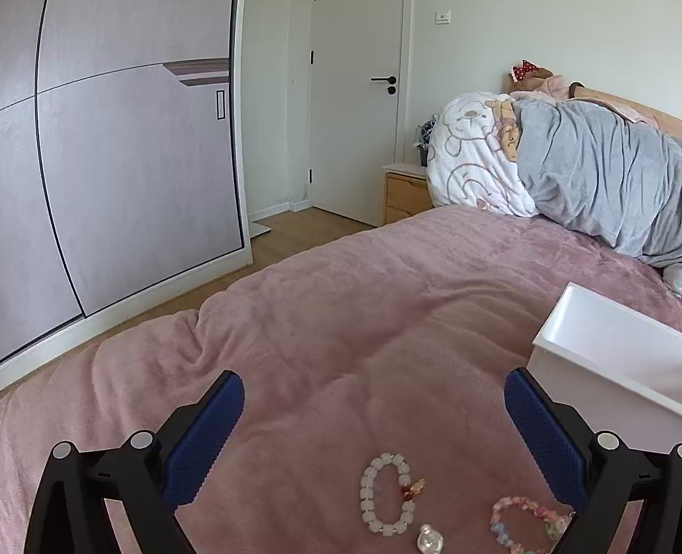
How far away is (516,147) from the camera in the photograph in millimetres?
746

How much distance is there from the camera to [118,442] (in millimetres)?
225

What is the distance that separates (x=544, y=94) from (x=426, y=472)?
135.8 centimetres

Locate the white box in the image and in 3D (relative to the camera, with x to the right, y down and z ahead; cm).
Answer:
(633, 383), at (25.7, 9.5, 19.0)

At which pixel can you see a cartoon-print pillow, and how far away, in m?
(474, 154), 0.808 m

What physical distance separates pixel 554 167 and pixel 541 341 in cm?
69.5

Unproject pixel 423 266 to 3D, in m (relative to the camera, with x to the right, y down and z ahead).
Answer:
(0.136, -0.018, 0.526)

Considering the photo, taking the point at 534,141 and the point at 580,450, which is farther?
the point at 534,141

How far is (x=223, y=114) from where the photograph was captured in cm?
131.2

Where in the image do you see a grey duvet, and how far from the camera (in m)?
(633,192), 0.598 m

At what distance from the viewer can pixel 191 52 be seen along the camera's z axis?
1.06 metres

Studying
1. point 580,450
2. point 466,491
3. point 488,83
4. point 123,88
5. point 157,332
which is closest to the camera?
point 580,450

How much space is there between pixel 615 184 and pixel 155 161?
1.65 meters

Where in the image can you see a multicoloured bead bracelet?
(524, 530)

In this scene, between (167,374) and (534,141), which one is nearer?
(167,374)

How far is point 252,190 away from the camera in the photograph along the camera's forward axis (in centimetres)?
223.2

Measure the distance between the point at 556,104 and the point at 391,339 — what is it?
3.061 feet

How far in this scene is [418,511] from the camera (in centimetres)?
20.6

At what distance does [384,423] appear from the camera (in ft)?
0.92

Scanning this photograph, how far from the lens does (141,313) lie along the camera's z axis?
133.6 cm

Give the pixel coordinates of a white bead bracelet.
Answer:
(385,493)

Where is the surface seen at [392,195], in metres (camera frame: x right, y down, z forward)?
(0.241, -0.385, 1.498)

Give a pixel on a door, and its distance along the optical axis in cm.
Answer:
(358, 74), 181.7 cm
